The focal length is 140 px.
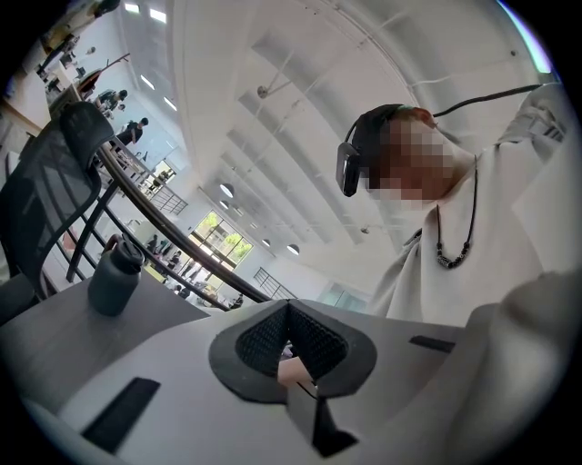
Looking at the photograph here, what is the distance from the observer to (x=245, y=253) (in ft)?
24.072

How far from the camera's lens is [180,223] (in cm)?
537.9

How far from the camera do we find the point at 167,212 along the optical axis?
4.403m

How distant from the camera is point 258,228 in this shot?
707.5 cm

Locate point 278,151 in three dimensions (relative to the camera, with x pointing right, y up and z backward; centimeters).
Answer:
(-25.1, 212.1, -324.5)

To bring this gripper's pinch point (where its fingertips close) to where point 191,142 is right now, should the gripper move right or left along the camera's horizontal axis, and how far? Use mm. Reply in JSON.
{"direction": "left", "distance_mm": 2463}

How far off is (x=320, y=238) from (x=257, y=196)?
120.90 inches

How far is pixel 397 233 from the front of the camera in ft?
9.416

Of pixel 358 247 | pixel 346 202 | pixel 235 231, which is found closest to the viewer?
pixel 346 202

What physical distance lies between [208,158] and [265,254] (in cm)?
553.0

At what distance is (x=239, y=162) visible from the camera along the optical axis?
434.7 cm

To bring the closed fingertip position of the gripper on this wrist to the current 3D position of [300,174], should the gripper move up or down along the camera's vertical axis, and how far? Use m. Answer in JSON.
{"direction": "up", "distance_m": 1.626}

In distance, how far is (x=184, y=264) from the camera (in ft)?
19.287

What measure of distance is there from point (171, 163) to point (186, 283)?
510.6 cm

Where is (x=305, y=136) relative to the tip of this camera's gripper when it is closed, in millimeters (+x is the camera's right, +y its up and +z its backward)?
(348, 2120, -2470)

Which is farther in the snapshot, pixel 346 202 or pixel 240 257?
pixel 240 257

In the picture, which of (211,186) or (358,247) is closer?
(358,247)

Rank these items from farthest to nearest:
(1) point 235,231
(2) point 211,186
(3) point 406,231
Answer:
(1) point 235,231, (2) point 211,186, (3) point 406,231

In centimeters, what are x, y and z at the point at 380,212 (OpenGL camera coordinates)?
(197.2, 43.0, -261.2)

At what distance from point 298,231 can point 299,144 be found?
3.742 meters

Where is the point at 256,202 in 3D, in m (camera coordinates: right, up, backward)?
(-1.408, 1.345, -5.979)

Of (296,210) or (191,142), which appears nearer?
(191,142)

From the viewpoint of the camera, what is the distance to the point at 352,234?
4.243m

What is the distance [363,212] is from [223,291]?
708.0 centimetres

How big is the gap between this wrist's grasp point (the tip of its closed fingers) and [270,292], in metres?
6.540

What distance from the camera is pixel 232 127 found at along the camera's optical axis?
3.376 metres

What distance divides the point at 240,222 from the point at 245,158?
3341 millimetres
